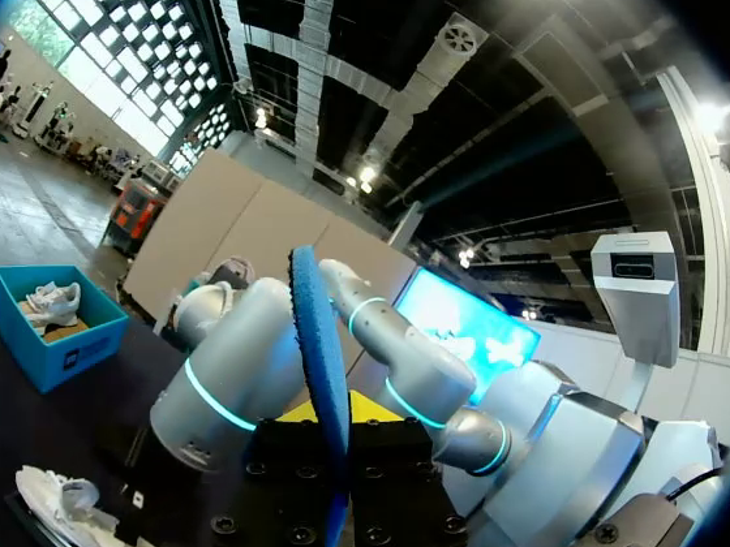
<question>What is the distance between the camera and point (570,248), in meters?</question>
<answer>Roughly 4.86 m.</answer>
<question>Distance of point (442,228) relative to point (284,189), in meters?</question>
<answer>Roughly 5.99 m.</answer>
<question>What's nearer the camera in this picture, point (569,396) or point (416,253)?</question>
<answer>Point (569,396).</answer>
